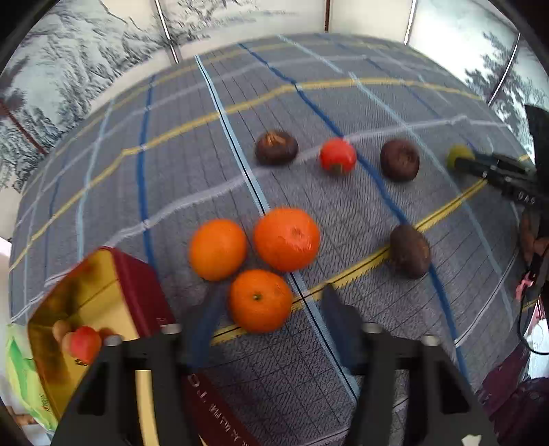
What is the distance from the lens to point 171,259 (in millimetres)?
147

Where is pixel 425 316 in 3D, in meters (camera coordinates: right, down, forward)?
(0.114, 0.062, 0.119)

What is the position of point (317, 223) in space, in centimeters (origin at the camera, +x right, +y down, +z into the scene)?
(3.2, -0.7, 15.2)

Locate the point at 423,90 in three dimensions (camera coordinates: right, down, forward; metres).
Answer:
(0.272, -0.260, 0.243)

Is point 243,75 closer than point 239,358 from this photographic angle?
No

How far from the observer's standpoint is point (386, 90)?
0.23 m

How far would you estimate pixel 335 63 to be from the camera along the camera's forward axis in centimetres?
26.5

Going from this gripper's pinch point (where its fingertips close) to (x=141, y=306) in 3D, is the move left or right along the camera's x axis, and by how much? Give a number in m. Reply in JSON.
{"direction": "left", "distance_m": 0.079}

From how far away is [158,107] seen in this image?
0.24m

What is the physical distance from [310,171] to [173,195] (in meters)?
0.12

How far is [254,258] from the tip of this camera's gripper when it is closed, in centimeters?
2.6

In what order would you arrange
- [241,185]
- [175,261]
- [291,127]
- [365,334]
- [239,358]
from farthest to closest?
[291,127], [241,185], [175,261], [239,358], [365,334]

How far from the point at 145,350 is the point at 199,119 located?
237 mm

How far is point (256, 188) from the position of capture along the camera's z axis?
0.17 m

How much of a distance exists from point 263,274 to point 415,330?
0.12 meters

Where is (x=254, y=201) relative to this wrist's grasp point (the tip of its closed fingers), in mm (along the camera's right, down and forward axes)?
(-14, -60, 32)

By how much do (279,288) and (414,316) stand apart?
0.10m

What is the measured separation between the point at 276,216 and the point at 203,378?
0.376ft

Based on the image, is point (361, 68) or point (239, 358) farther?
point (361, 68)

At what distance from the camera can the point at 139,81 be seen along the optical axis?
1.234 ft

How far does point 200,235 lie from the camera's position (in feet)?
0.40

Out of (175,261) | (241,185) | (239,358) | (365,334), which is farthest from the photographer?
(241,185)

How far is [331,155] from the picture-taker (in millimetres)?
149

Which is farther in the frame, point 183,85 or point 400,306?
point 183,85

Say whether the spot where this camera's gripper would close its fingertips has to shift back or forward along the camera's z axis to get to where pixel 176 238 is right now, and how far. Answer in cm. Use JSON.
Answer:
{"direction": "forward", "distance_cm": 2.3}

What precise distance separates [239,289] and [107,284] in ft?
0.41

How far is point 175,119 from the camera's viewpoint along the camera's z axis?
0.714 ft
